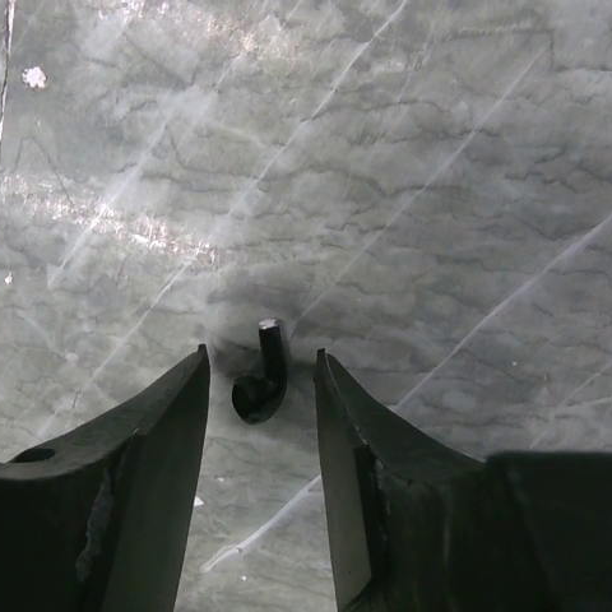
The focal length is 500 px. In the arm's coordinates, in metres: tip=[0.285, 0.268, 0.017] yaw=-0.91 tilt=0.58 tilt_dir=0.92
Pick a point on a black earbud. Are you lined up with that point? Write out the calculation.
Black earbud: at (259, 395)
Spot straight below the gripper: (261, 362)
Gap right in the image ≈ 0.000 m
Gap up in the image ≈ -0.009 m
Image right, in the arm's axes = (cos(yaw), sin(yaw)) = (cos(-0.91), sin(-0.91)) = (0.614, -0.790)
Image up, in the arm's axes = (-sin(yaw), cos(yaw)) = (0.790, 0.614)
Move = gap right · image right + gap up · image up = 0.000 · (0.614, -0.790) + (-0.009) · (0.790, 0.614) = (-0.007, -0.006) m
Target = tip + move = (0.285, 0.268) + (-0.007, -0.006) = (0.278, 0.262) m
Length of the move = √((-0.007)² + (-0.006)²) = 0.009 m
Lined up (within 0.02 m)? 0.009 < 0.02, so yes
